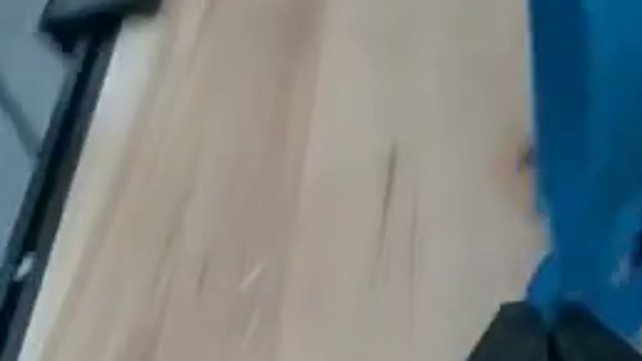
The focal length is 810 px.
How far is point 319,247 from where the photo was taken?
0.956 feet

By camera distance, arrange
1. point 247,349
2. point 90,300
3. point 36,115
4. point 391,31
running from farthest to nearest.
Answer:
point 36,115, point 391,31, point 90,300, point 247,349

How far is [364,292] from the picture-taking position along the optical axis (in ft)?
0.90

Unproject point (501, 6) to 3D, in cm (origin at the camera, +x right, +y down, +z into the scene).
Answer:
(7.5, -7.2, 33.1)

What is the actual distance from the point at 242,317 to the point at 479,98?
0.12 metres

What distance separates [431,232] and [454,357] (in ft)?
0.16

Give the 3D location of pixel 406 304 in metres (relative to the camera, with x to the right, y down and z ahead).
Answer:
(0.029, 0.041, 0.267)

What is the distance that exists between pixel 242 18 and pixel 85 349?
6.25 inches

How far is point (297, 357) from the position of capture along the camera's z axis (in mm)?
269

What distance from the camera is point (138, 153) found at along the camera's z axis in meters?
0.35

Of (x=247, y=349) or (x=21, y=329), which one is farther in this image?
(x=21, y=329)

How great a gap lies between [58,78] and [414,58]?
162 millimetres

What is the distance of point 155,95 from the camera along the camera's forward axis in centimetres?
36.3

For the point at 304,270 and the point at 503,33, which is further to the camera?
the point at 503,33

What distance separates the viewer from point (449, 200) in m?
0.28

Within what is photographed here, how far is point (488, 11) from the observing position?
331 millimetres

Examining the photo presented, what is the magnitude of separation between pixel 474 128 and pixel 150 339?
138mm

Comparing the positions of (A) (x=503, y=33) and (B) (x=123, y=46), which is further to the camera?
(B) (x=123, y=46)

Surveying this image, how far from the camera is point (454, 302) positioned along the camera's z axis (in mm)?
261

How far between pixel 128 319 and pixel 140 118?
9.5cm

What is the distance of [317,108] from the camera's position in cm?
33.0

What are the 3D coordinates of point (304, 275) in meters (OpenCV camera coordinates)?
(-0.004, 0.033, 0.286)

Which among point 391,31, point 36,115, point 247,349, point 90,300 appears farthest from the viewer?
point 36,115
